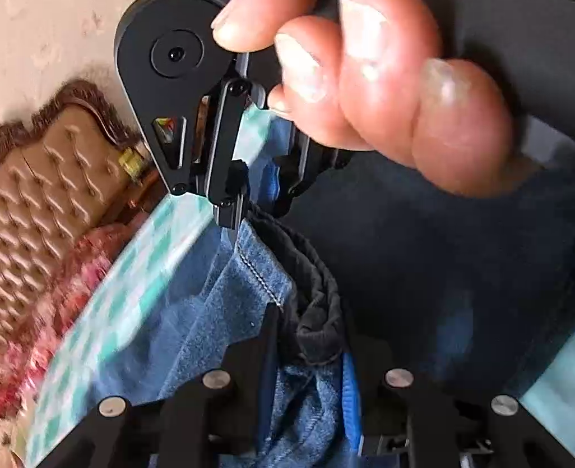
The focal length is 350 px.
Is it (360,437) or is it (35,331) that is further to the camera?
(35,331)

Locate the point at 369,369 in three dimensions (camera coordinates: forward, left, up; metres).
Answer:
(0.086, -0.021, -0.036)

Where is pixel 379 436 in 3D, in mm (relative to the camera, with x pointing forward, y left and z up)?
(66, -20, -45)

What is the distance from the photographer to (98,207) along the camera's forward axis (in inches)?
56.81

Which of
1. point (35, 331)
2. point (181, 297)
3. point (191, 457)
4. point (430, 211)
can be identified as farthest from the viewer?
point (35, 331)

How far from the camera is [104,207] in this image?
1.451m

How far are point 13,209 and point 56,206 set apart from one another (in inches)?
10.31

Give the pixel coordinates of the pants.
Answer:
(256, 308)

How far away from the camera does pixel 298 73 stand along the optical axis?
0.067 m

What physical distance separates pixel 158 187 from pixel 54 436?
88.2cm

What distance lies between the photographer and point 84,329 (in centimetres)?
58.1

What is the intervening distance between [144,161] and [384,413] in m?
1.443

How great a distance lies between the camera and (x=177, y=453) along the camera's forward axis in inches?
2.21

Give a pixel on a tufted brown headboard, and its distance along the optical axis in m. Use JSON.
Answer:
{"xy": [26, 219], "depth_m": 1.346}

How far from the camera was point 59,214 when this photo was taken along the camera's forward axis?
1.395 metres

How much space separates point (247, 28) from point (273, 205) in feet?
0.344

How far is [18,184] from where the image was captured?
1.267 meters

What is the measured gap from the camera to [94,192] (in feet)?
4.630

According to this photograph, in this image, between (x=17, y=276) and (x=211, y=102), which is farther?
(x=17, y=276)
